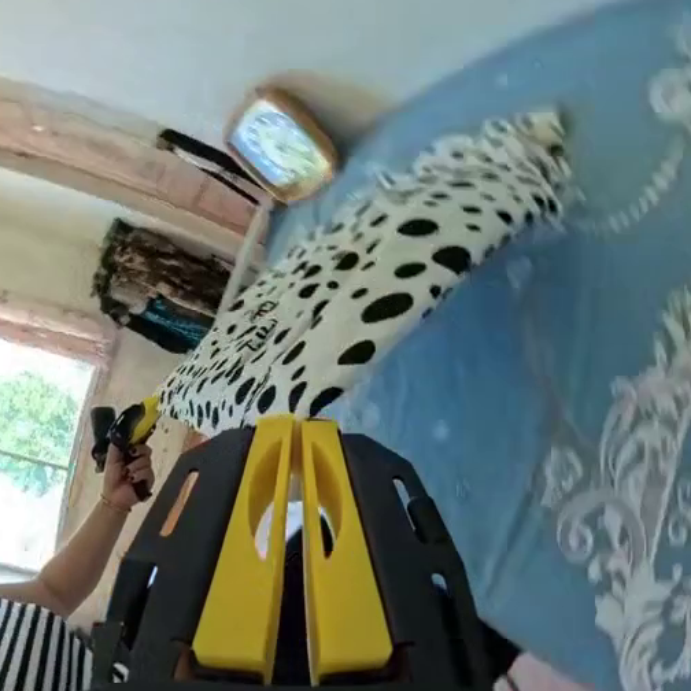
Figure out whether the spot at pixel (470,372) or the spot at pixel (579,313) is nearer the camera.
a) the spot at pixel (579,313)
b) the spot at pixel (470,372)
a
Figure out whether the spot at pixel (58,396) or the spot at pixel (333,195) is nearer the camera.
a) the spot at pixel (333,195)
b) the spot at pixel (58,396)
a
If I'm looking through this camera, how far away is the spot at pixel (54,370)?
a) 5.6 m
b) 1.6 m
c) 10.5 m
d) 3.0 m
d
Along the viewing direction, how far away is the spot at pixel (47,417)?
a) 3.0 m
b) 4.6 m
a
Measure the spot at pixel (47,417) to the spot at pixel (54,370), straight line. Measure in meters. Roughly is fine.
0.5 m.
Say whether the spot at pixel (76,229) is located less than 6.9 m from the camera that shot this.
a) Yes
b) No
a
